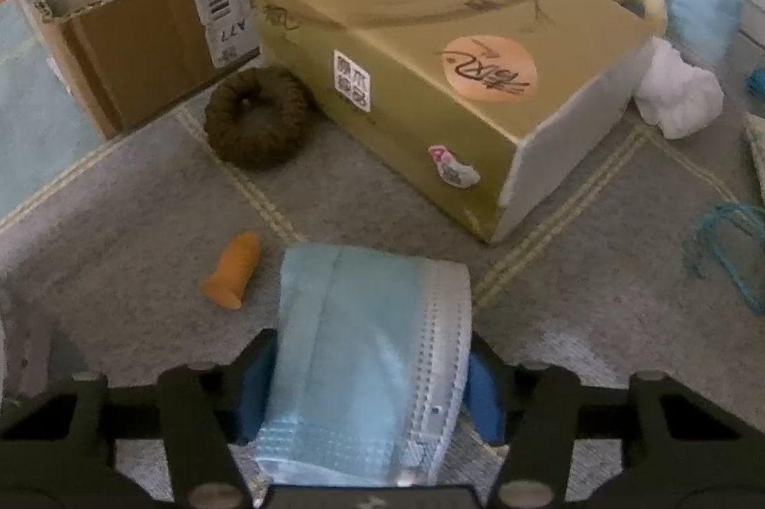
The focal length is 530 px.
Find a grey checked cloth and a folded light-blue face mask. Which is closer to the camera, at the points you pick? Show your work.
Grey checked cloth: at (163, 194), depth: about 20.0 cm
Folded light-blue face mask: at (369, 364), depth: about 12.3 cm
Compare the depths: 12.3 < 20.0
Answer: folded light-blue face mask
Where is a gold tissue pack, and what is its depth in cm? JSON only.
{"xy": [434, 59], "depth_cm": 15.3}
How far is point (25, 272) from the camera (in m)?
0.180
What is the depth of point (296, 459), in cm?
11.1
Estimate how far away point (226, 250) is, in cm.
17.7
